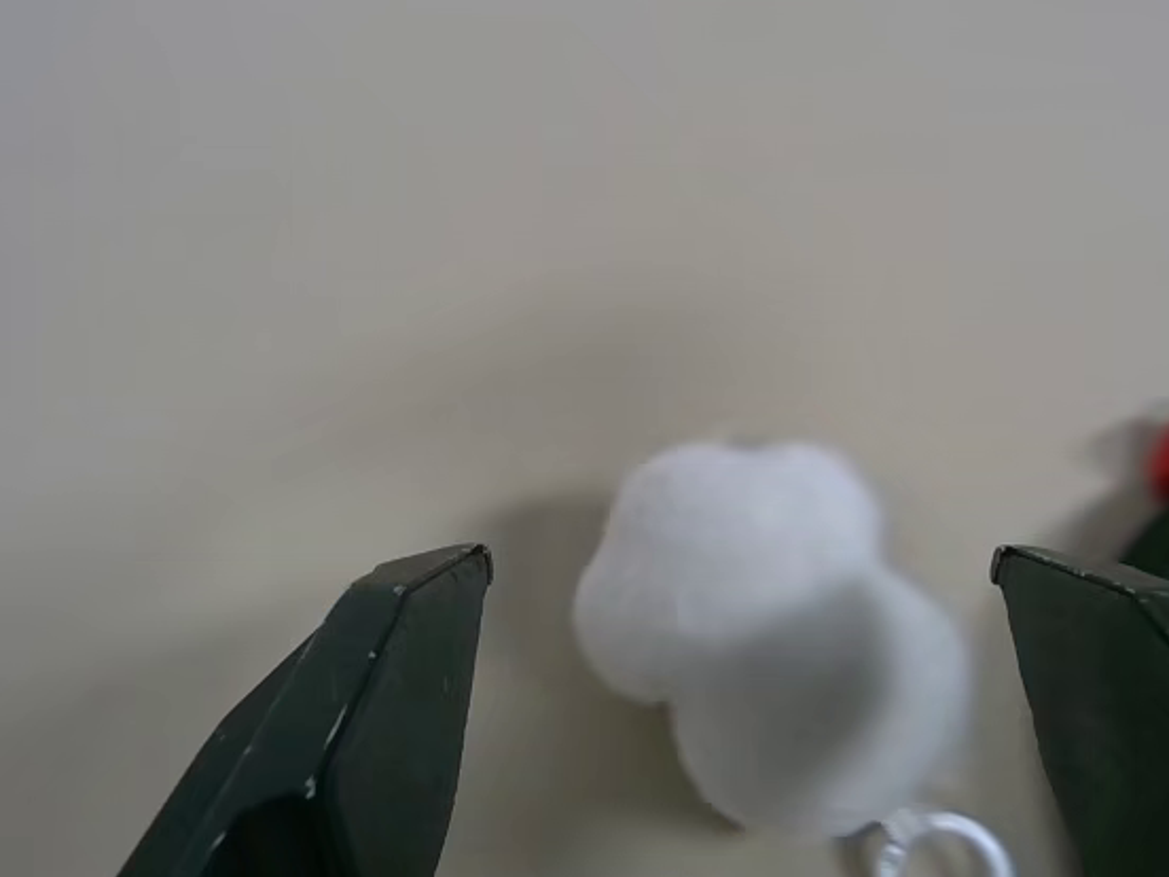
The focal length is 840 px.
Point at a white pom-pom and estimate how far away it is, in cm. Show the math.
Location: (776, 628)
Endpoints: (636, 470), (915, 789)
Size in the image = √((915 - 636)² + (789 - 470)²) = 424 px
Actual size ≈ 6.1 cm
Distance from the camera = focal length · actual size / size in the image = 840 · 6.1 / 424 = 12.1 cm
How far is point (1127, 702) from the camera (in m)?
0.076
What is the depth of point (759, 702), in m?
0.117
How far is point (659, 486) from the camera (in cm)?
12.4
